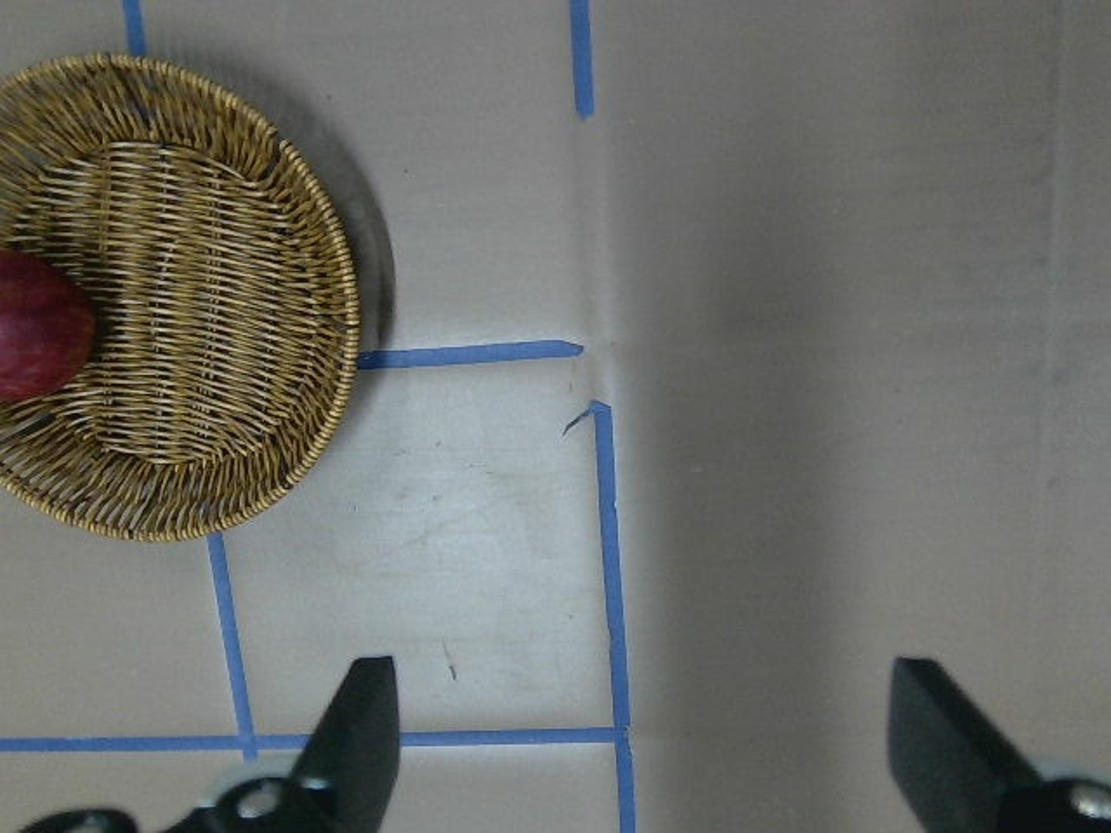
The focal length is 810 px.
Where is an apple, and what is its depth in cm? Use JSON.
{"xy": [47, 321], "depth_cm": 40.2}
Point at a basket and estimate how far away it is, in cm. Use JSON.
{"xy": [148, 183], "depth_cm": 43.7}
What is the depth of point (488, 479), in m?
0.460
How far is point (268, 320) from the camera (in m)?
0.446
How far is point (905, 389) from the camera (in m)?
0.431
